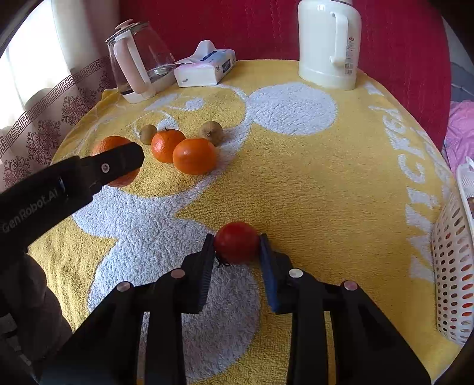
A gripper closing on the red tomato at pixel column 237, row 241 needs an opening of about 2.9 centimeters.
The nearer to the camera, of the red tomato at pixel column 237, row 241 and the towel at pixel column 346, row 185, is the red tomato.
